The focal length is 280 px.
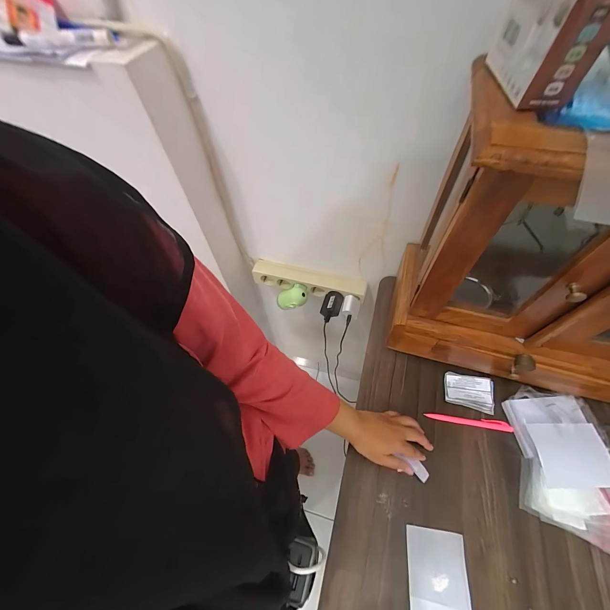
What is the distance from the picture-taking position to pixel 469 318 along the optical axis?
413 mm

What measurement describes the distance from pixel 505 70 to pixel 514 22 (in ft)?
0.10

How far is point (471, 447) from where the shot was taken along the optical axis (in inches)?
17.99

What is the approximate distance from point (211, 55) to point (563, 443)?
72.5 centimetres

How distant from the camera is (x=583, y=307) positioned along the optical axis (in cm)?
31.6

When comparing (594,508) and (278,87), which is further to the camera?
(594,508)

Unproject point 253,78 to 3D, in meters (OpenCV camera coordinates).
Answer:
(-0.064, -0.280, 0.352)

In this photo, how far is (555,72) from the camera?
201mm

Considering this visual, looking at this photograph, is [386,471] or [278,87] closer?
[278,87]

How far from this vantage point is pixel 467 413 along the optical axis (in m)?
0.48

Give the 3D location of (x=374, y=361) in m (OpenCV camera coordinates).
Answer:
(0.128, 0.104, 0.525)

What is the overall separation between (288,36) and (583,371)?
0.55 metres

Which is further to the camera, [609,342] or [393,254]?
[393,254]

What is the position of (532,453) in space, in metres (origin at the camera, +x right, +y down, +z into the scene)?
(0.344, 0.224, 0.429)

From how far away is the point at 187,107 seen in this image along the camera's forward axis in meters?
0.45

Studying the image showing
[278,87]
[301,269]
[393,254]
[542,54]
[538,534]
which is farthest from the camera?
[301,269]

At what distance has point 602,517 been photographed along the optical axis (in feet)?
1.27

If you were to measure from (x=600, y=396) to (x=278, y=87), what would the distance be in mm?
654

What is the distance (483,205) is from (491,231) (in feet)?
0.11

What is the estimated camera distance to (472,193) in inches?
10.25

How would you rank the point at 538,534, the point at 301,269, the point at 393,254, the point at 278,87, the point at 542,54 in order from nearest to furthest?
the point at 542,54 < the point at 278,87 < the point at 538,534 < the point at 393,254 < the point at 301,269

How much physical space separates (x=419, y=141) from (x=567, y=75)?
0.23m

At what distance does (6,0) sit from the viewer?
35.8cm
